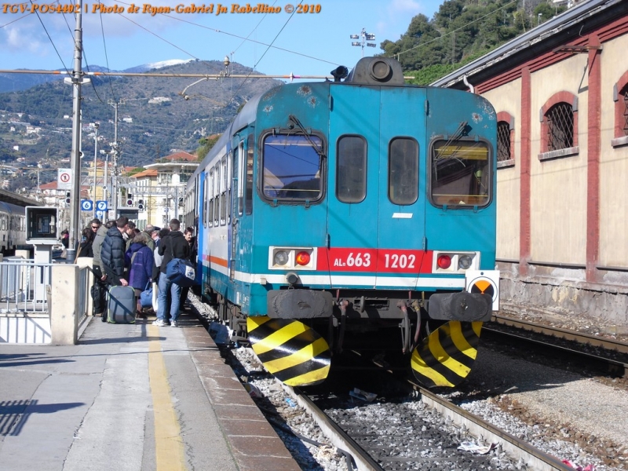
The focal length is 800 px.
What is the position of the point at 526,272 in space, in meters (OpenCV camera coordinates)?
(5.66, 0.97, 21.23)

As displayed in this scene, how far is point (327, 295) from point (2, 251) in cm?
4087

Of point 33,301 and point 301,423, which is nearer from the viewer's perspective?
point 301,423

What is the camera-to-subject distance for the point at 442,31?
78.2 metres

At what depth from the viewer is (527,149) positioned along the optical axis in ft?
69.2

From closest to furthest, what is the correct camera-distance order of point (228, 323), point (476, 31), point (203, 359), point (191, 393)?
point (191, 393)
point (203, 359)
point (228, 323)
point (476, 31)

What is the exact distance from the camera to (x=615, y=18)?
55.8 ft

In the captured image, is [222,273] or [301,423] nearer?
[301,423]

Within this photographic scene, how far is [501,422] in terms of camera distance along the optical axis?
7.76 meters

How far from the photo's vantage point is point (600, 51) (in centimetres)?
1766

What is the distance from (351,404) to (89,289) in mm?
6662

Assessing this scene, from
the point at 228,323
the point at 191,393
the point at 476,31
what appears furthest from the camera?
the point at 476,31

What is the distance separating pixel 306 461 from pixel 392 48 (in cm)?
7263

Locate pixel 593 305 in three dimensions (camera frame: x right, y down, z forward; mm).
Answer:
(6070, 1528, 17312)

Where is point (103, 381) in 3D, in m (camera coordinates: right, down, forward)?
(-2.12, 1.48, 8.02)

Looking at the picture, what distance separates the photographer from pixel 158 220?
7894cm

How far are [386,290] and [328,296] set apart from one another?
76 cm

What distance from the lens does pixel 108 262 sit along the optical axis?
42.8 feet

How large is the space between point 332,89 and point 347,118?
0.34 meters

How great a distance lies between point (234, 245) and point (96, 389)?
7.89 ft

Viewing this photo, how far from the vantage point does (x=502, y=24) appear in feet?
226

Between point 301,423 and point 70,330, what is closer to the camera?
point 301,423

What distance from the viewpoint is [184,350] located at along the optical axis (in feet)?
33.8
